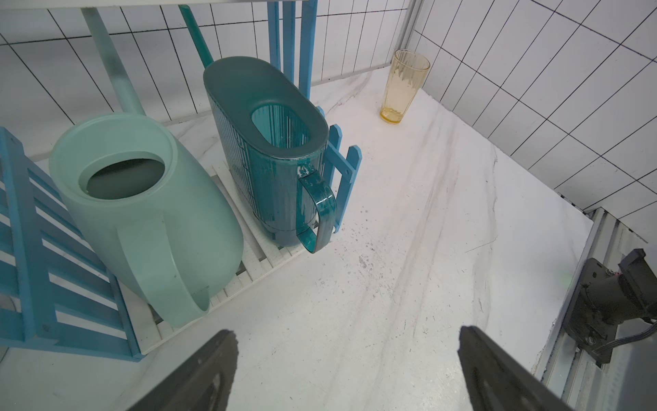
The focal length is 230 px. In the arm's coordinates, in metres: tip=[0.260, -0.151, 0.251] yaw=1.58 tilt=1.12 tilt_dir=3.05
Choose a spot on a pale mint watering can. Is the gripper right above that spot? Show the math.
Pale mint watering can: at (151, 211)
Going straight down, the gripper lands at: (298, 369)
Offset right in the picture ≈ -0.131 m
Offset up in the picture ≈ 0.085 m
Picture right, in the arm's axes = (cos(yaw), sin(yaw)) = (cos(1.58), sin(1.58)) = (-0.009, 1.000)
Picture up, in the arm's axes = (-sin(yaw), cos(yaw)) = (-1.000, -0.009)
Move = offset right × picture right + offset up × picture up = -0.131 × (-0.009, 1.000) + 0.085 × (-1.000, -0.009) = (-0.084, -0.132) m
New position = tip + move = (0.260, -0.151) + (-0.084, -0.132) = (0.176, -0.283) m
Distance to move = √((-0.084)² + (-0.132)²) = 0.156 m
Lined up (within 0.02 m)? 0.156 ≥ 0.02, so no
